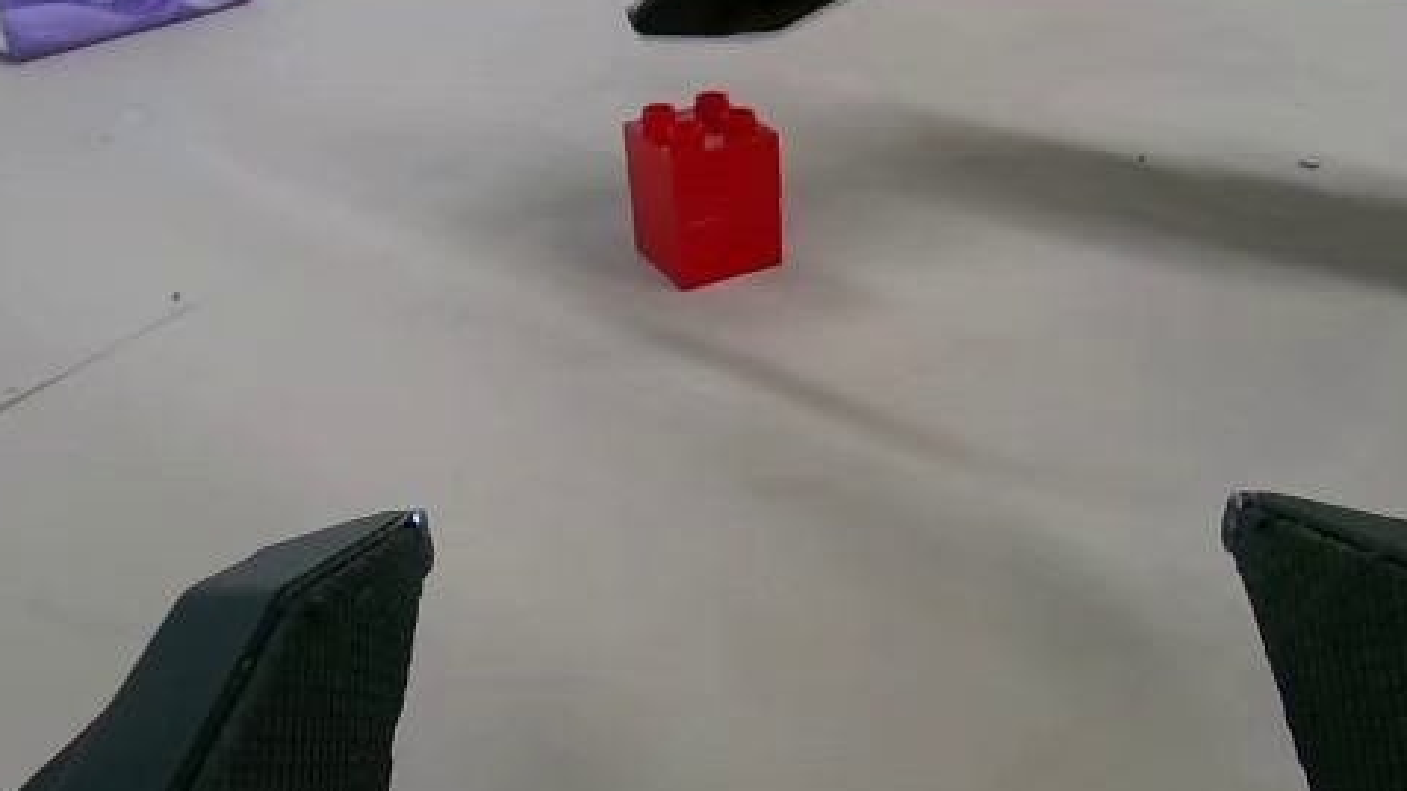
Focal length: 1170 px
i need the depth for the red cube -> 29.1 cm or so.
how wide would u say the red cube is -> roughly 4.0 cm
